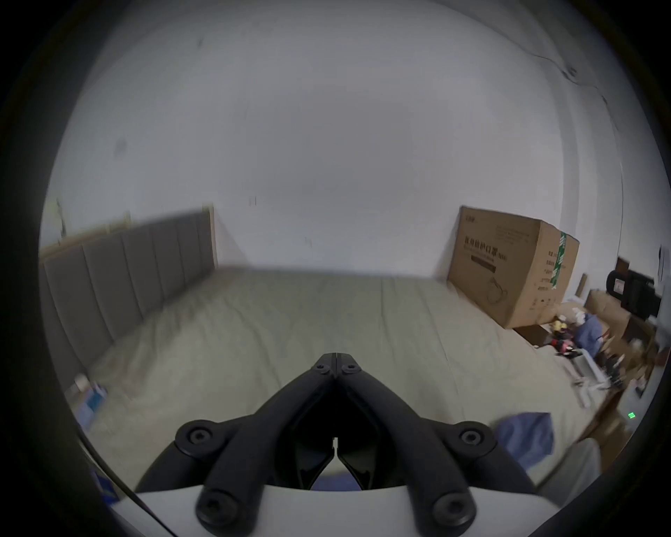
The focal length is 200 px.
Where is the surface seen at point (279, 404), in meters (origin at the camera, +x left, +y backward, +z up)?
(0.022, -0.062, -0.051)

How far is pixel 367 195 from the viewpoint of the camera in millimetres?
1025

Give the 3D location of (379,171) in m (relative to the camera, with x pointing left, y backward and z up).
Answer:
(-0.234, -0.980, 0.534)

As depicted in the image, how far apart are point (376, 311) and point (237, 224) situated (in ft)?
2.943

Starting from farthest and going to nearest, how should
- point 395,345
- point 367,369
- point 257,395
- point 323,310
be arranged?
point 323,310 > point 395,345 > point 367,369 > point 257,395

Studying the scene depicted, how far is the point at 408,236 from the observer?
1.111 metres

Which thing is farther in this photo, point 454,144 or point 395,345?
point 454,144

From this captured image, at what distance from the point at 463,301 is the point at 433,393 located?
2.179 ft

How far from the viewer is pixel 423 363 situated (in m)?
0.492

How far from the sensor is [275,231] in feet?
3.524

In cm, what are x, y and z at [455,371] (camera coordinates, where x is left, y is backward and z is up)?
(-34.4, -45.5, -29.3)

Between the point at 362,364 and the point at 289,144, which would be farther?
the point at 289,144

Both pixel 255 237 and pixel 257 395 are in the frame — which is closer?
pixel 257 395

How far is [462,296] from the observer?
94.1 centimetres

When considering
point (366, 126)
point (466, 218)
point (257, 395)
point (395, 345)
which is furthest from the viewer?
point (466, 218)

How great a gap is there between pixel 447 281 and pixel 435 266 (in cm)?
12.4

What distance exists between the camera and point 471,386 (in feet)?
1.294

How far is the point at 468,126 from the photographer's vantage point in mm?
864

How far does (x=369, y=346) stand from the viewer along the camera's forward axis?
55.6 centimetres

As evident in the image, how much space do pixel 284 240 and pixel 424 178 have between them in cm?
88.6

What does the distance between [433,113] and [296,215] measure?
3.425ft

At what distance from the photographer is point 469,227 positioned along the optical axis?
0.985 metres

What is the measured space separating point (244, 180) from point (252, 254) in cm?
43.4
